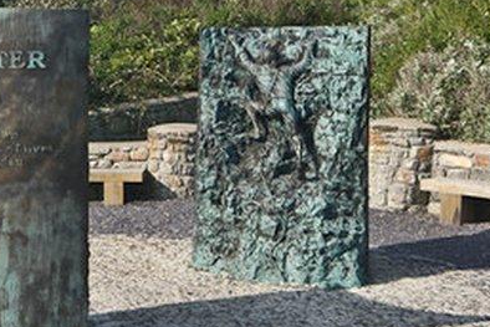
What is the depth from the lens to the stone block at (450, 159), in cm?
1070.3
